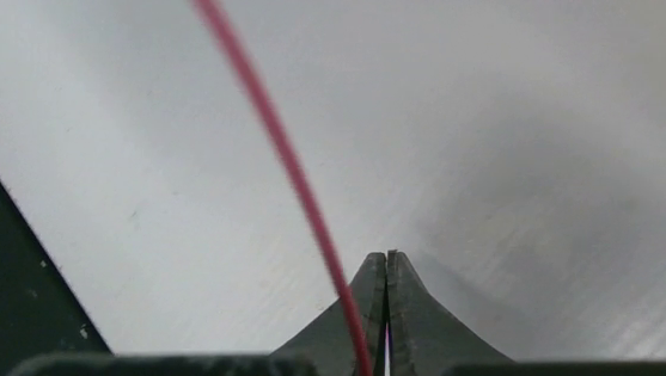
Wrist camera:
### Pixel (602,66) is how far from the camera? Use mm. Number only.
153

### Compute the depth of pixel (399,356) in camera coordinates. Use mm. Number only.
76

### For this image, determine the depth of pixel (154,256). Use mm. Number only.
213

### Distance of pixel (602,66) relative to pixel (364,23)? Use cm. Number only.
8.4

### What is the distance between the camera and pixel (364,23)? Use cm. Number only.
19.1

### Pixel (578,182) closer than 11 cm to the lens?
nope

